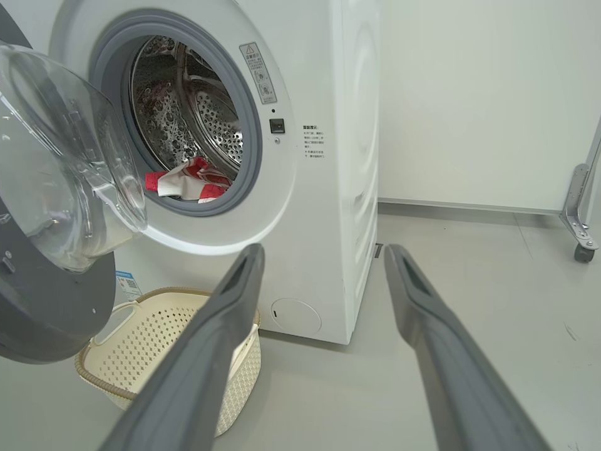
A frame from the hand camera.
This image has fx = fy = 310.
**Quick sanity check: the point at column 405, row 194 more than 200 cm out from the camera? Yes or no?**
no

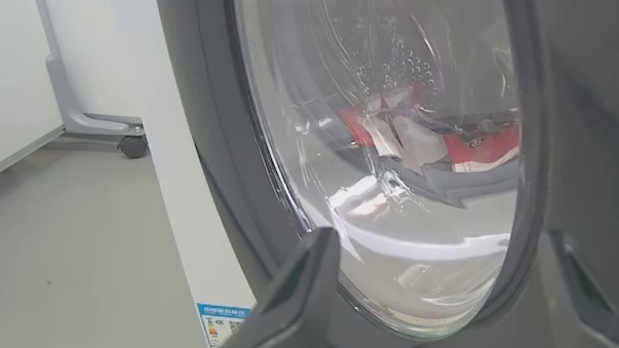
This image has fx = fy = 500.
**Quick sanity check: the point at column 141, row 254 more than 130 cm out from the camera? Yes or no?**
no

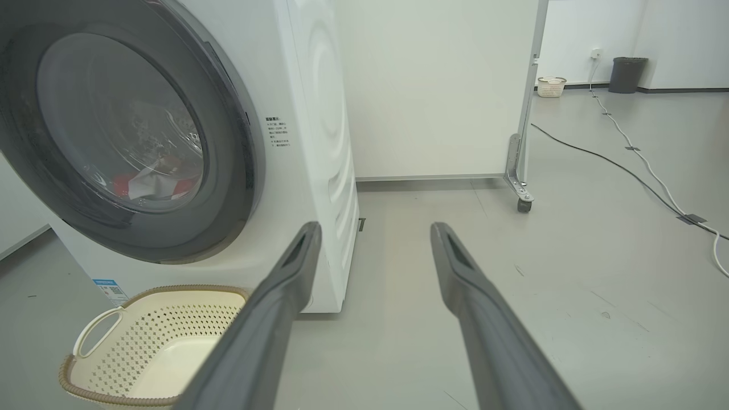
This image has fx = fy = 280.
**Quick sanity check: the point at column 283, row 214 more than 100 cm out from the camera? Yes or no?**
no

